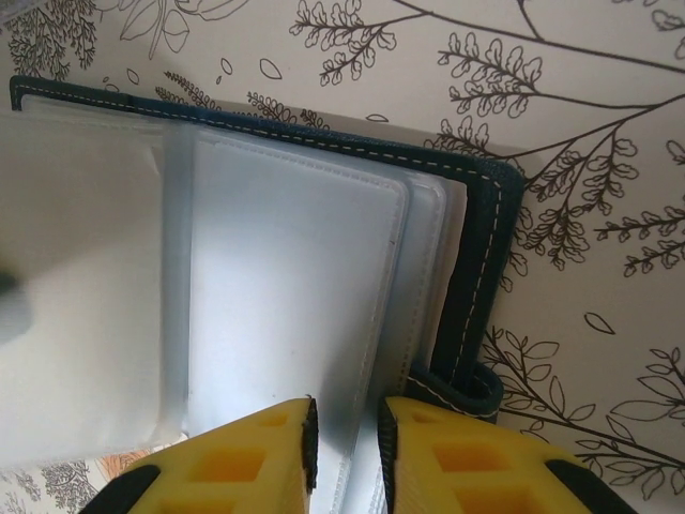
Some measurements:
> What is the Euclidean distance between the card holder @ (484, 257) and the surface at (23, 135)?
3.9 inches
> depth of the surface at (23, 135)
3.5 inches
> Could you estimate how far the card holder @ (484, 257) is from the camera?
3.0 inches
